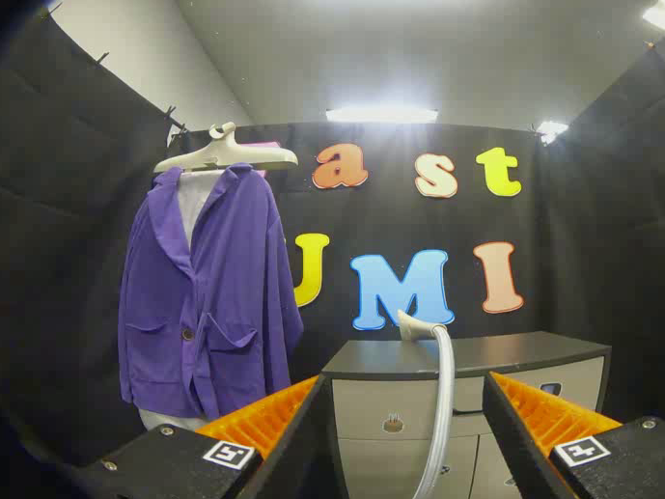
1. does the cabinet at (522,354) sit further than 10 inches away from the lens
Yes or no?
yes
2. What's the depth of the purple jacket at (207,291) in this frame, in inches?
21.7 inches
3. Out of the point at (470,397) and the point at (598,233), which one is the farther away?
the point at (598,233)
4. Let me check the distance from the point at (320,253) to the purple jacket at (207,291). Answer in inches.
25.8 inches
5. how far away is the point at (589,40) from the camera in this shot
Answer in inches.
54.0 inches
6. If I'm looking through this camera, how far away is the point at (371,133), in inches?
53.0 inches
